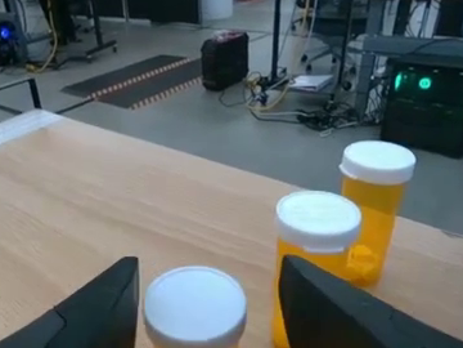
1. If the white cap at (378, 163) were knocked straight sideways toward the farther of the photo's left and right edges, which edge would it head for, right or left?
A. right B. left
B
2. Measured horizontally, which side edge of the photo is a longer distance from the orange medicine bottle at (315, 214): left or right?
A. right B. left
B
